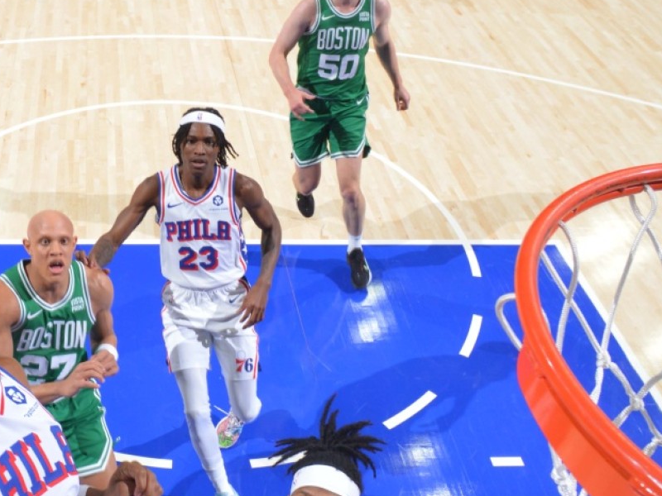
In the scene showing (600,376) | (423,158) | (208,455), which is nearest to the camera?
(600,376)

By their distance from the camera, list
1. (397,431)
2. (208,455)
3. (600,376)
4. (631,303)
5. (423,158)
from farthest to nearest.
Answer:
(423,158), (631,303), (397,431), (208,455), (600,376)

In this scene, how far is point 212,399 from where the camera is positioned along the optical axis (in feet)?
17.2

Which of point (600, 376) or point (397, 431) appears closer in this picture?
point (600, 376)

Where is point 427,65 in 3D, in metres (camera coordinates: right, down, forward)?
(0.89, -1.71, 9.14)

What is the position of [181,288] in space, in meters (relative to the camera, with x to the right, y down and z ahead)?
(-0.73, 0.20, 4.58)

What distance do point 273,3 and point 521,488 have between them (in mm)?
6625

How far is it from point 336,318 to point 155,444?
1536mm

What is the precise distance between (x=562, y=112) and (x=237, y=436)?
4.92 metres

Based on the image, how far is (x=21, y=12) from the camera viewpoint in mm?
9470

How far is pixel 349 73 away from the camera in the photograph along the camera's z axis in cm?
614

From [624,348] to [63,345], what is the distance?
11.4ft

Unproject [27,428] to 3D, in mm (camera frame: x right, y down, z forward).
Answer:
(-787, 470, 2397)

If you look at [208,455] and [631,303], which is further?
[631,303]

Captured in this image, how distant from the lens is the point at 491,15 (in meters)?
10.3

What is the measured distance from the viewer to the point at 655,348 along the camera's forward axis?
5.99m

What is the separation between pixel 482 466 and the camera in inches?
195

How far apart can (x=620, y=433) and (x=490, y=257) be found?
415 cm

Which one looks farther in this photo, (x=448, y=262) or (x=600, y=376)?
(x=448, y=262)

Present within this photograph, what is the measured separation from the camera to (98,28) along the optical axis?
9271 mm

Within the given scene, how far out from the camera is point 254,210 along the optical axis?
4.70 meters

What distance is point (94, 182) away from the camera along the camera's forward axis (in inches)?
273

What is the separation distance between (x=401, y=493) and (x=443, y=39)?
5963mm
